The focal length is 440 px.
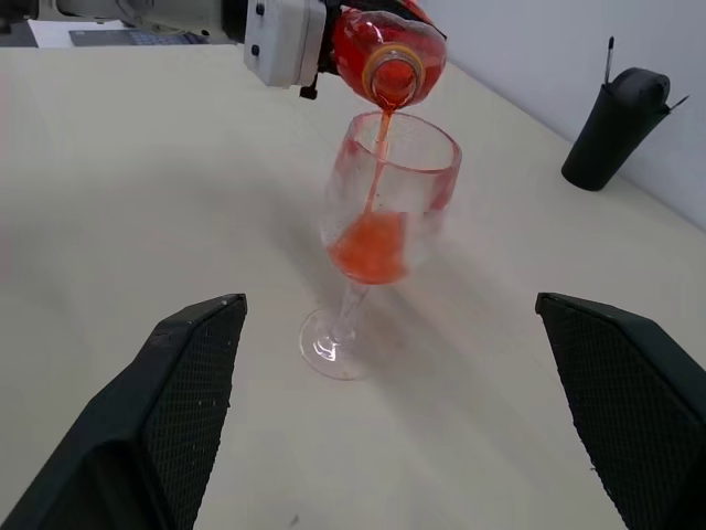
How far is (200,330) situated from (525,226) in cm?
47.4

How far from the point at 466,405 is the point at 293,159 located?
0.319m

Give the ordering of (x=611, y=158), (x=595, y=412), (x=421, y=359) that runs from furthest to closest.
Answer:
(x=611, y=158)
(x=421, y=359)
(x=595, y=412)

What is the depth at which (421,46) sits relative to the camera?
0.720 feet

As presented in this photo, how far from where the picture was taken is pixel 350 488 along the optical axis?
259 mm

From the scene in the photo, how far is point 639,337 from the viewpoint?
0.072 meters

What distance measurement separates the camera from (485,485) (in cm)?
27.5

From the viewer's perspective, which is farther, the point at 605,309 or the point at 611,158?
the point at 611,158

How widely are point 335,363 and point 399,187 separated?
158 mm

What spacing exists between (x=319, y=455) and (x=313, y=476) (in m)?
0.013

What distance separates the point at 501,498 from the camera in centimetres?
27.1

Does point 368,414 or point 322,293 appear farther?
point 322,293

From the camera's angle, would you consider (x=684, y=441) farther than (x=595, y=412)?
No

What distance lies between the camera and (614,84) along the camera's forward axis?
1.632 feet

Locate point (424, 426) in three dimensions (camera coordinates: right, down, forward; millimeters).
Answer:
(54, 107, 297)

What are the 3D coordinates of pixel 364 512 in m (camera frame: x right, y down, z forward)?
(0.011, 0.141, 0.251)

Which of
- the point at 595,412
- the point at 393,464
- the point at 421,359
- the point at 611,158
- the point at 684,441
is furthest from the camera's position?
the point at 611,158

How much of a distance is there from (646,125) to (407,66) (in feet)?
1.419

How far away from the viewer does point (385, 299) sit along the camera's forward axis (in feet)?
1.215

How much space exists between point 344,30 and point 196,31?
0.365ft

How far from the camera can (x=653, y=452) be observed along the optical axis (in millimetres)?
66

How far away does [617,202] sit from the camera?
0.563m

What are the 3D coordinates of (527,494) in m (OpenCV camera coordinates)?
(0.117, 0.143, 0.276)
